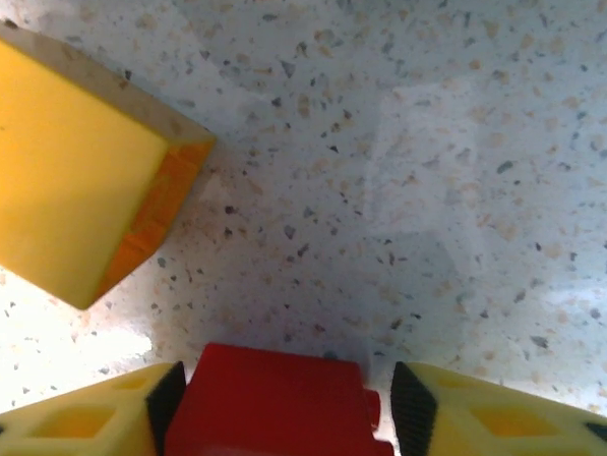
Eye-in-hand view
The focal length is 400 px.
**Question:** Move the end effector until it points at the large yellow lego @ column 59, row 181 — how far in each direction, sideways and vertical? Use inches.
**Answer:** 1.3 inches left, 2.1 inches up

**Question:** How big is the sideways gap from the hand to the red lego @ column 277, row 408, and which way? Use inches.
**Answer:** 0.1 inches left

